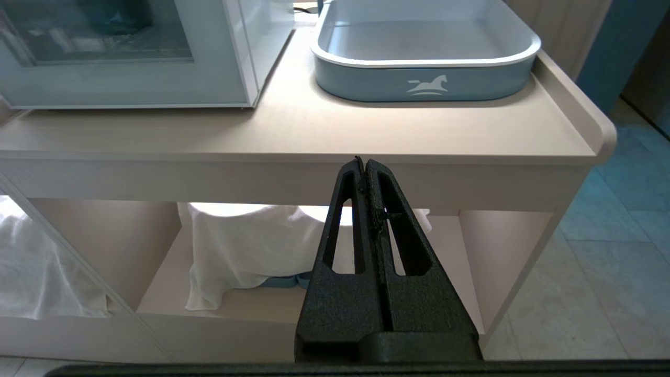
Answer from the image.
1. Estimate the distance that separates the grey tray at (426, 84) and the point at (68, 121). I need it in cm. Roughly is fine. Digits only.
53
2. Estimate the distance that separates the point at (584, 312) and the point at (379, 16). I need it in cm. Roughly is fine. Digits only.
124
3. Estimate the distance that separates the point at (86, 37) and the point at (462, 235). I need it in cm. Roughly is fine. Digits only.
90
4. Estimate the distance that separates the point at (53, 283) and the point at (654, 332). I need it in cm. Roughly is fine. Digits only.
183
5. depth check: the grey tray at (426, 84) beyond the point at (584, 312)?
No
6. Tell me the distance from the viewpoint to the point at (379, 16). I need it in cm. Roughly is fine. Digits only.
73
